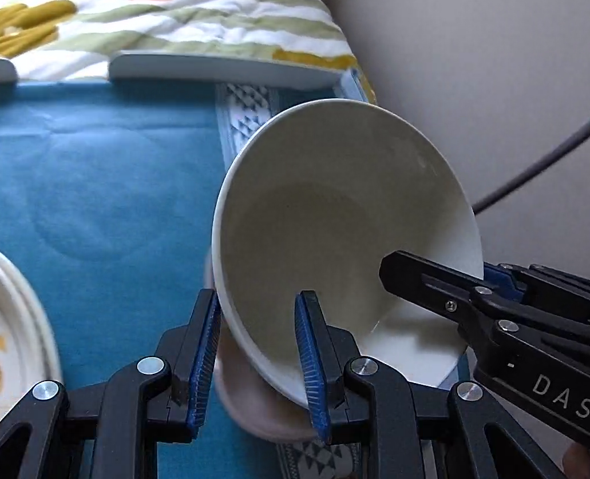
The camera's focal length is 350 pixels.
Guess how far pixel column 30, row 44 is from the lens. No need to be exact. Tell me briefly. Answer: Close to 18 in.
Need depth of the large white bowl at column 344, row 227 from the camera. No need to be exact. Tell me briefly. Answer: It's about 6 in away.
